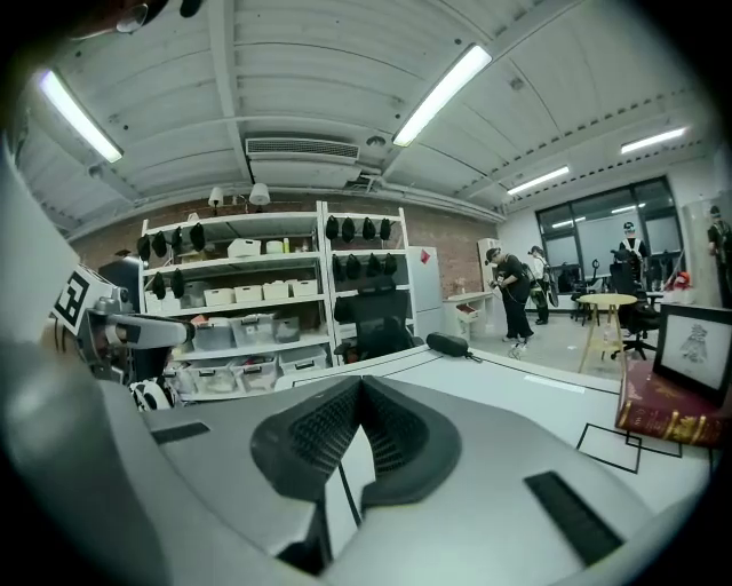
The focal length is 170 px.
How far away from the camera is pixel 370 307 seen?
5.013 feet

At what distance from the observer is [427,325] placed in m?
2.209

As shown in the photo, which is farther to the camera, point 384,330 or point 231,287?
point 231,287

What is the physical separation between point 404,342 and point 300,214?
5.267ft

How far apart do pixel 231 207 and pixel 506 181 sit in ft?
15.888

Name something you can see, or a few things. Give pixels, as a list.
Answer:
- glasses case (448, 343)
- table (538, 401)
- red book (669, 414)

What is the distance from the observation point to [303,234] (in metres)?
2.198

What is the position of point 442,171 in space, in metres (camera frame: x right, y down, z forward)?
(1.340, -2.062, 2.497)

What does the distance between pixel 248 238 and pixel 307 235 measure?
0.781 m

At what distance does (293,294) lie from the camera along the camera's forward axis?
5.573 feet

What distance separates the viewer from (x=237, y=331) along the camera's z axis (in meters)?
1.406

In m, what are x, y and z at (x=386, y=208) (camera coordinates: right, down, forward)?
(0.365, -1.392, 2.783)

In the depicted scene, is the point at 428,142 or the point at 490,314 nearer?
the point at 428,142

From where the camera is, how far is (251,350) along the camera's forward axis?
4.585 feet

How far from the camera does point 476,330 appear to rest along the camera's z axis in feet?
9.343

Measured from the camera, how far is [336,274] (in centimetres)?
169.8

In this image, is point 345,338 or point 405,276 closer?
point 345,338

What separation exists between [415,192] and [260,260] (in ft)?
8.208
